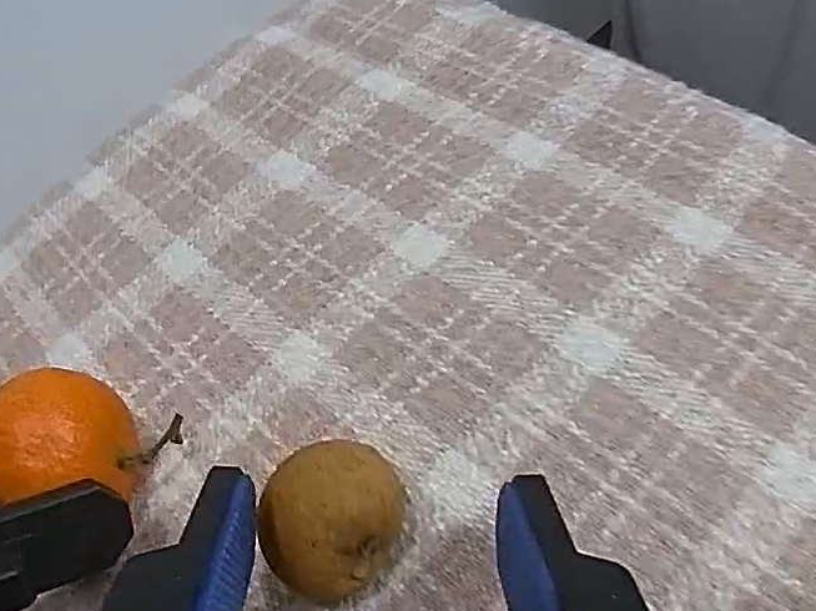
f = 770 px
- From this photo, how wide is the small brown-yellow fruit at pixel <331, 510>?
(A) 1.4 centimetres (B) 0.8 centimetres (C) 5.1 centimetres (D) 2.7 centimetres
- D
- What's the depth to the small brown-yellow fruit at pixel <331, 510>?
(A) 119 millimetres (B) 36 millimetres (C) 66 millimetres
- A
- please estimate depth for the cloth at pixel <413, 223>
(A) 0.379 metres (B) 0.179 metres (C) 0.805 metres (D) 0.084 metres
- B
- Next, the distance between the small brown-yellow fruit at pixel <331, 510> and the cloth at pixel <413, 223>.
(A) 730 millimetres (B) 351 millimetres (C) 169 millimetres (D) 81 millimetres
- D
